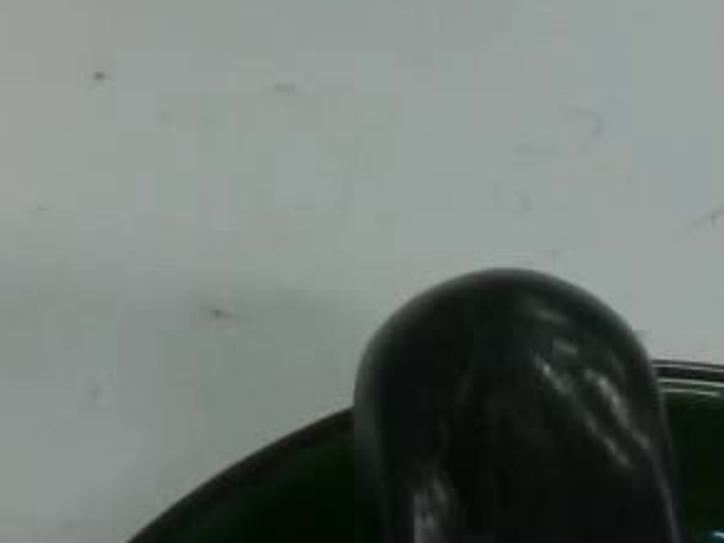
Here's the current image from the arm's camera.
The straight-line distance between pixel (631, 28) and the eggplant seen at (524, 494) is 18.8 centimeters.
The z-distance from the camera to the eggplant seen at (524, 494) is 15.5 centimeters.
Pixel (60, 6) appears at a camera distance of 31.9 centimeters.
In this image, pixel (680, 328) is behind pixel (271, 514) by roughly 5.4 centimeters.
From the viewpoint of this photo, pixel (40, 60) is 31.1 centimeters away.
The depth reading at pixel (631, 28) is 32.4 centimeters.
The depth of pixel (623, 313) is 28.5 centimeters.
